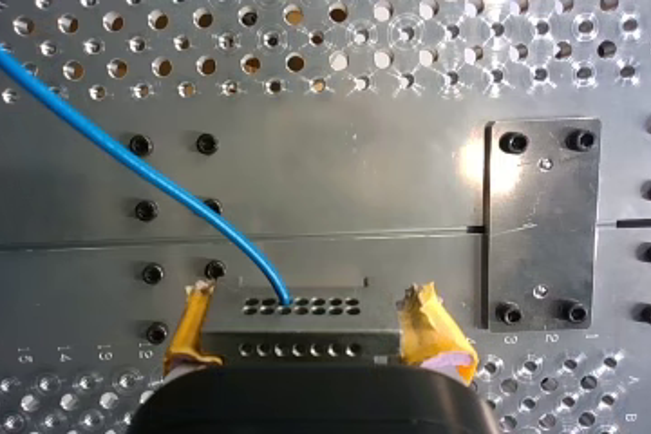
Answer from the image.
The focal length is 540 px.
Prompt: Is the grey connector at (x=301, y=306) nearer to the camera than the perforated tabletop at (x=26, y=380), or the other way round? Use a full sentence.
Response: Measured from the camera, the closer of the perforated tabletop at (x=26, y=380) and the grey connector at (x=301, y=306) is the grey connector.

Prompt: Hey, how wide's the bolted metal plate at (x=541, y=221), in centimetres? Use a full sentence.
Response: A gripper closing on the bolted metal plate at (x=541, y=221) needs an opening of about 5.0 cm.

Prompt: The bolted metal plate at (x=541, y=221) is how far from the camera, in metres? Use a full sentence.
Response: From the viewpoint of this photo, the bolted metal plate at (x=541, y=221) is 0.255 m away.

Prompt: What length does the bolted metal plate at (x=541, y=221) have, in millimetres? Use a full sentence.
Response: The real-world length of the bolted metal plate at (x=541, y=221) comes to approximately 99 mm.

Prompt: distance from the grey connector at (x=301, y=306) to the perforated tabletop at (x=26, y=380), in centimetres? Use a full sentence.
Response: A string stretched from the grey connector at (x=301, y=306) to the perforated tabletop at (x=26, y=380) would measure 21.7 cm.

